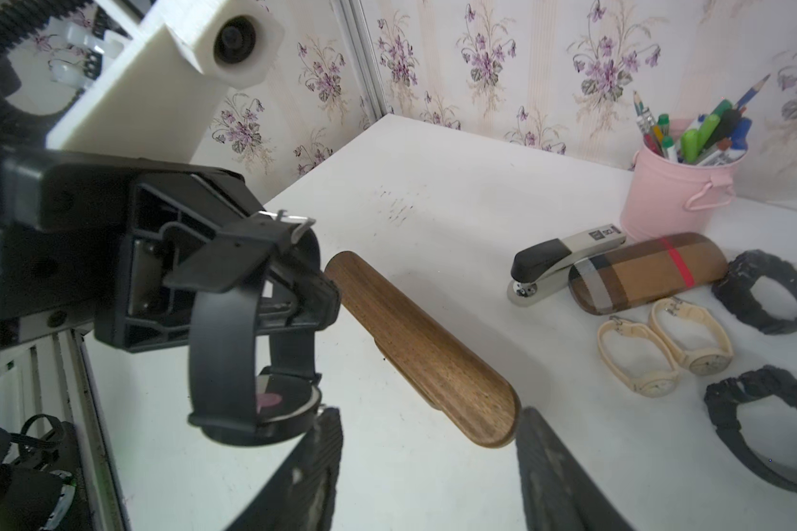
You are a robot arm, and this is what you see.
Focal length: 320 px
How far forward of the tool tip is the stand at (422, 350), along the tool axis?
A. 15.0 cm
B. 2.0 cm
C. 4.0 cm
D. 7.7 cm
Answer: A.
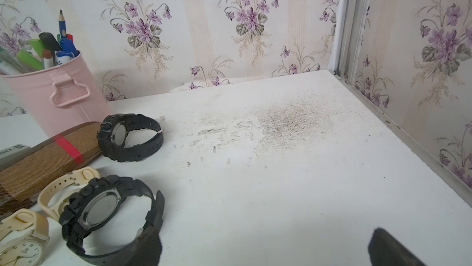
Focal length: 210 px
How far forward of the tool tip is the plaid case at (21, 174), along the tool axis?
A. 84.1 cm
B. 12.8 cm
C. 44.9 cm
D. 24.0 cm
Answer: B.
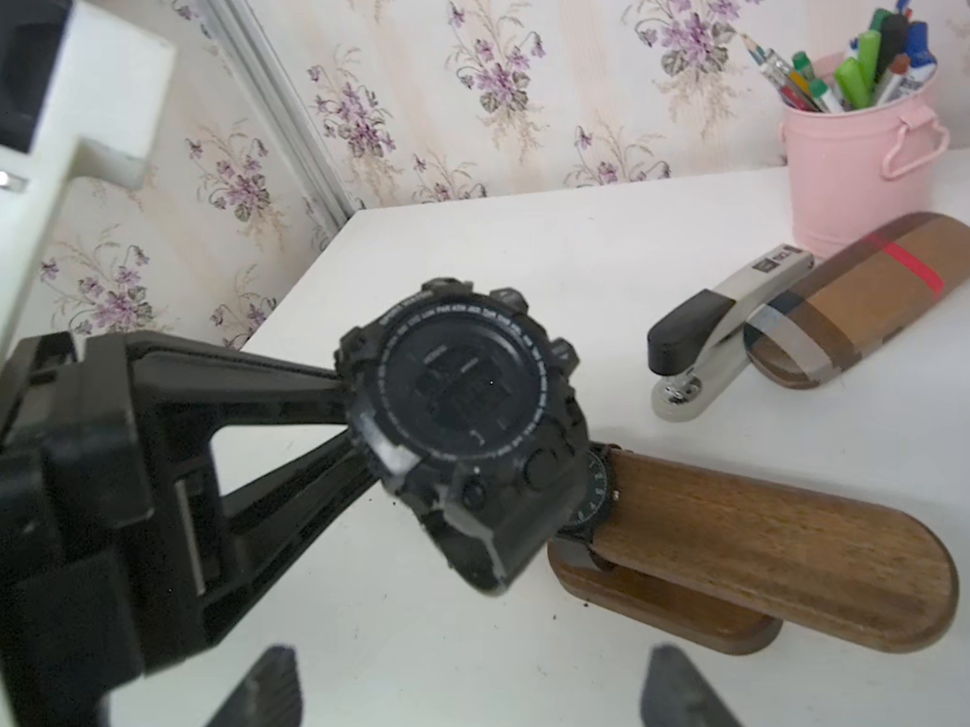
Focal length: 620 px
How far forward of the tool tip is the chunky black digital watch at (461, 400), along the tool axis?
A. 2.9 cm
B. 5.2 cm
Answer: B.
